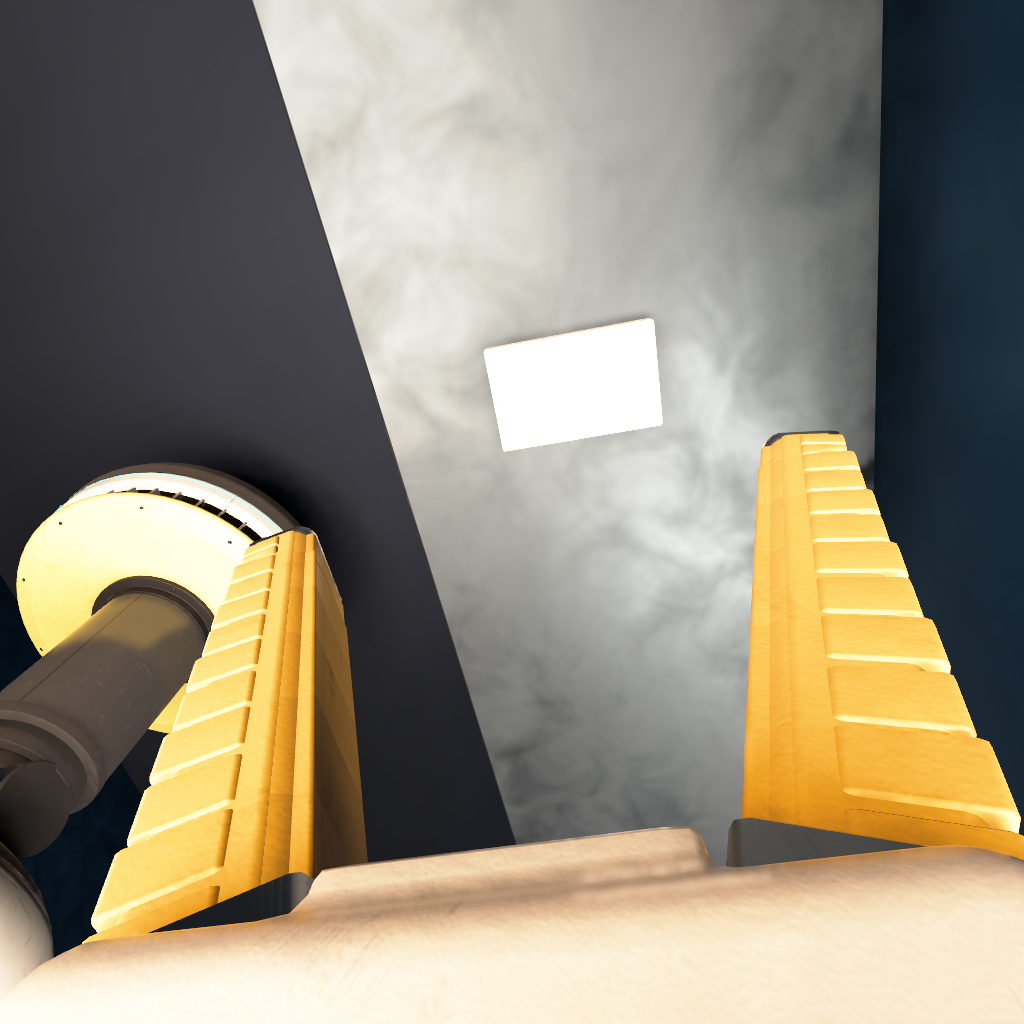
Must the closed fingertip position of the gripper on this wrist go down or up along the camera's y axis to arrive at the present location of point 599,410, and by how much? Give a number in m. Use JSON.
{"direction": "up", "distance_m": 0.072}

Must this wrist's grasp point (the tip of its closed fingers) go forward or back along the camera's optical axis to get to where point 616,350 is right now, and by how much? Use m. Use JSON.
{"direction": "forward", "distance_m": 0.213}

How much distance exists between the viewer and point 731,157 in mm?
345

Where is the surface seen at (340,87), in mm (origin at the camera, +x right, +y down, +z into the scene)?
(-98, -241, 337)

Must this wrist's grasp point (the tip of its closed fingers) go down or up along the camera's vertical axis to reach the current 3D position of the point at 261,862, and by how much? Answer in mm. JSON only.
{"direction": "down", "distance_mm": 35}

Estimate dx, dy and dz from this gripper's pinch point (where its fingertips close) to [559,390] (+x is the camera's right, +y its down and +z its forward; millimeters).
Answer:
(24, -84, 224)

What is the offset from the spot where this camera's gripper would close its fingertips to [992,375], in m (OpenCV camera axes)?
(0.225, -0.070, 0.118)

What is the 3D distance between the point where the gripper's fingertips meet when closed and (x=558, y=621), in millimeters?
321

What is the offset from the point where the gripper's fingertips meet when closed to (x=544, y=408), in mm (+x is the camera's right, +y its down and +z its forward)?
(15, -73, 229)

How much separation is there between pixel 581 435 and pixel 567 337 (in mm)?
66

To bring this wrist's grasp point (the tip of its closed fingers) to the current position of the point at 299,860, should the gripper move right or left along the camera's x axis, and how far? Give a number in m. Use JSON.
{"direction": "left", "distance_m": 0.032}

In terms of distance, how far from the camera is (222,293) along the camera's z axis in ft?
3.20

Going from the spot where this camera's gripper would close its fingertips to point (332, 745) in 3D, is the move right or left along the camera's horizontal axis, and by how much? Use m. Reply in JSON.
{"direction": "left", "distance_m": 0.037}

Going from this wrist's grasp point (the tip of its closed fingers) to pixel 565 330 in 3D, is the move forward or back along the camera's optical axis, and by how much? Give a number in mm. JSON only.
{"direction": "forward", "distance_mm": 218}

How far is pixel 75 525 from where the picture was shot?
852mm

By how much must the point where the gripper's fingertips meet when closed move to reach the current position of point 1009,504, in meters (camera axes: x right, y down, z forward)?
(0.237, -0.008, 0.123)

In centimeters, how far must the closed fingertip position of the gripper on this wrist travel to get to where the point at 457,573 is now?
30.1

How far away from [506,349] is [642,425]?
4.10 inches

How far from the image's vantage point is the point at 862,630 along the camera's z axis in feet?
0.26

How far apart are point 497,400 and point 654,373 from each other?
104 millimetres
